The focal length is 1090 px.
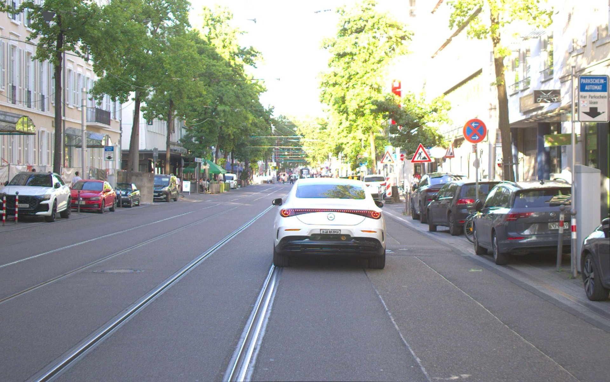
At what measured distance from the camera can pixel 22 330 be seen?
10.7m

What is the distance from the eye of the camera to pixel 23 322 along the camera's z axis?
1126 centimetres

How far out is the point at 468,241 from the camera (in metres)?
25.5

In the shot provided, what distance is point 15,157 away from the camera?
5191 centimetres

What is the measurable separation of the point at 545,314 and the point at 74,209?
30.7m

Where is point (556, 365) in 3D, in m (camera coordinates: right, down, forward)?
(2.09, 1.46, 9.00)

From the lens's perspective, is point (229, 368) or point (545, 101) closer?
point (229, 368)

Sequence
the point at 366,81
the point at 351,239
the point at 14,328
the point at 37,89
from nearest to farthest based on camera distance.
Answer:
the point at 14,328 → the point at 351,239 → the point at 37,89 → the point at 366,81

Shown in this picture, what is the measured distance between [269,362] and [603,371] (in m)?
2.72

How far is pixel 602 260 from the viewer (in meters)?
13.5

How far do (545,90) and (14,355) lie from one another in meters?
29.4

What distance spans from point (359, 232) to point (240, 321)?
5400 millimetres

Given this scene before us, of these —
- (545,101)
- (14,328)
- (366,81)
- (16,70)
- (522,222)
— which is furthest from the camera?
(366,81)

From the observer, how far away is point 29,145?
5457 centimetres

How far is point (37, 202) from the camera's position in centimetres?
3713

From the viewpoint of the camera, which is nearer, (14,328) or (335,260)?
(14,328)

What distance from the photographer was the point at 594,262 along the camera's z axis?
14058mm

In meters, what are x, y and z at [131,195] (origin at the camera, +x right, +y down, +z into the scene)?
(-8.87, 0.43, 56.28)

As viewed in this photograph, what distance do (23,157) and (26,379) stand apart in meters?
47.4

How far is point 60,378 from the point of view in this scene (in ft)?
27.4

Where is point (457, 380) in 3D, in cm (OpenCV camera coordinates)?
(118, 147, 832)

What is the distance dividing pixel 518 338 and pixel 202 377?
3.57m
